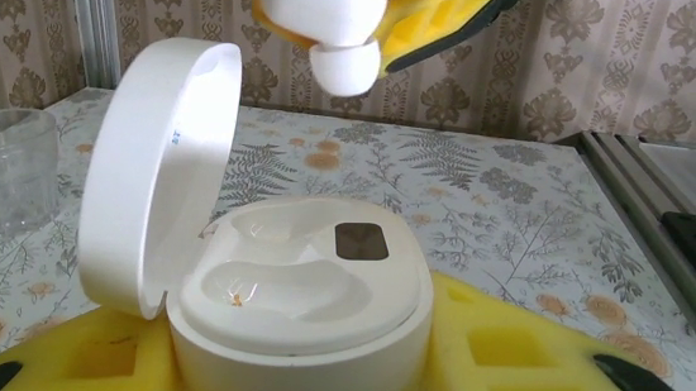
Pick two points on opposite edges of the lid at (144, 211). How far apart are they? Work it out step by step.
Physical size ~ 3.7 cm
Endpoints: (119, 309), (191, 39)
Apparent size = sqrt((191 - 119)**2 + (309 - 39)**2) = 279 px
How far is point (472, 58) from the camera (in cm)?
67.3
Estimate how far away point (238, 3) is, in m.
0.72
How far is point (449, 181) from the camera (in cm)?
53.5
